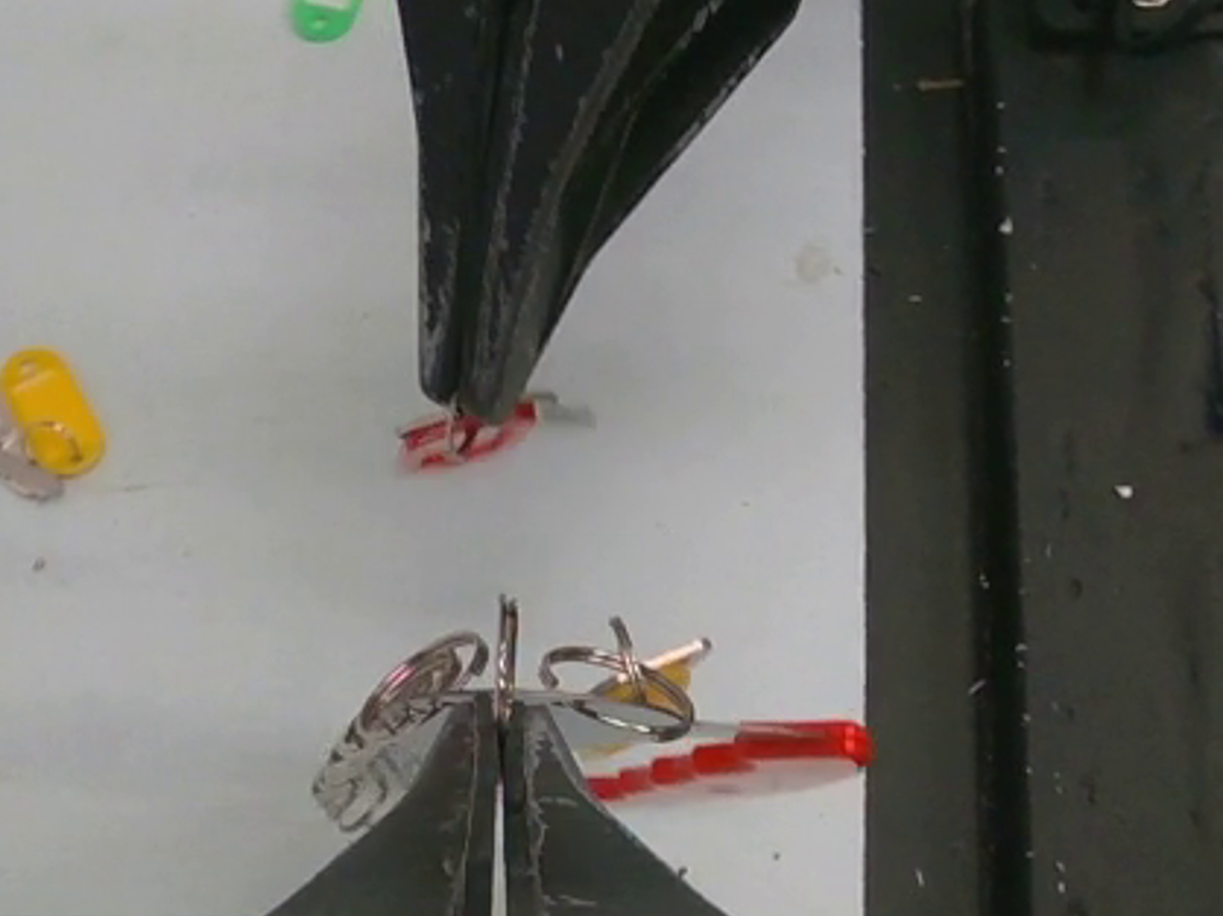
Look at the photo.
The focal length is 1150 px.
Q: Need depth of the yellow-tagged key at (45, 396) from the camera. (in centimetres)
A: 35.4 cm or so.
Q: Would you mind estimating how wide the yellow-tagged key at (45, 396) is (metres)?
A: It's about 0.021 m across.
